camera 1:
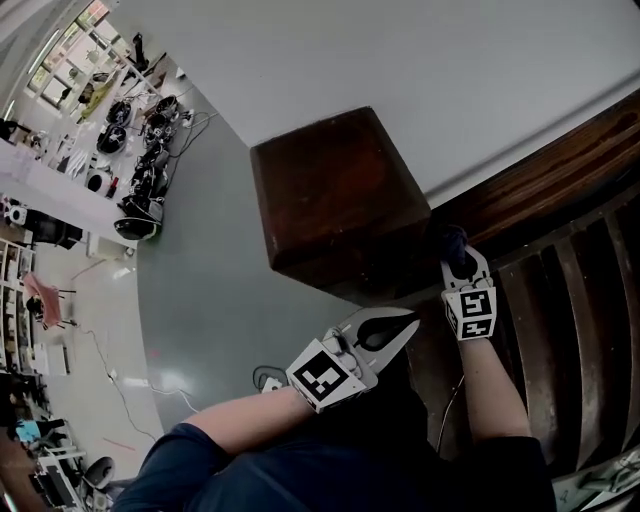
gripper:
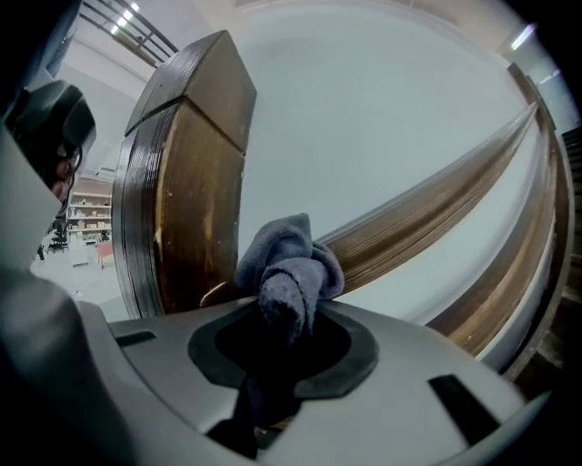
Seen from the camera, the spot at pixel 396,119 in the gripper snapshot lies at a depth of 16.7 cm.
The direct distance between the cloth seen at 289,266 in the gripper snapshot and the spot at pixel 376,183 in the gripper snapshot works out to 18.5 cm.
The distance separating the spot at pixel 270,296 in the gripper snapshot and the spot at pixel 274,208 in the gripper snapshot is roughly 14.7 cm.
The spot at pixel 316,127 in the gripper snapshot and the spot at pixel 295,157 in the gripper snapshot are 6.4 cm apart.
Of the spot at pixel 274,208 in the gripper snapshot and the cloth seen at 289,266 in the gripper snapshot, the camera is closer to the cloth seen at 289,266 in the gripper snapshot.
